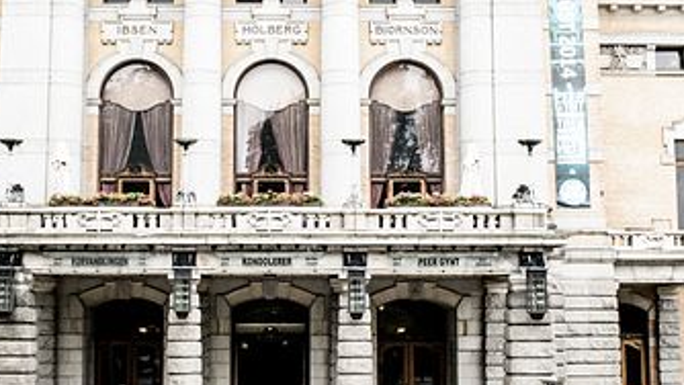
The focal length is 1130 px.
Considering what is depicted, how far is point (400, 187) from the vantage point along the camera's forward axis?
106 ft

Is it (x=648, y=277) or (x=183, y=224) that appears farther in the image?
(x=648, y=277)

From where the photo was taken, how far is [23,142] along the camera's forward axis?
30763 millimetres

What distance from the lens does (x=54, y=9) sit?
3154cm

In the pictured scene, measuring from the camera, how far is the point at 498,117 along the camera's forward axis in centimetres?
3184

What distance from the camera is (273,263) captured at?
27.5 metres

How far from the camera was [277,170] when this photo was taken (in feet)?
105

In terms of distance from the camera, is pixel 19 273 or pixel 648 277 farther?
pixel 648 277

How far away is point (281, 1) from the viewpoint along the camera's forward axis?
3286 cm

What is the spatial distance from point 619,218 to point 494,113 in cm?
751

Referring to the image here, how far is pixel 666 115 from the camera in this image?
37312mm

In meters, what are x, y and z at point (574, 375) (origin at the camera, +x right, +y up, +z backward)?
(6.33, -5.00, -31.52)

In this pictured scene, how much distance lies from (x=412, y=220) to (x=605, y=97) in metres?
12.0

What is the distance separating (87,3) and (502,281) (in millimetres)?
14231

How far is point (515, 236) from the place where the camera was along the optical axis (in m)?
28.0

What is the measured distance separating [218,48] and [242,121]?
223 cm

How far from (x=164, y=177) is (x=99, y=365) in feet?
18.7

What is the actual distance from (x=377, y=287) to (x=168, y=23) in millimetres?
9746

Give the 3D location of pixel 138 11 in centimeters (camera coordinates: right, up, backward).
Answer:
(-592, 526, -3230)

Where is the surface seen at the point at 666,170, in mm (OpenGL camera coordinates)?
(10473, 715, -37251)
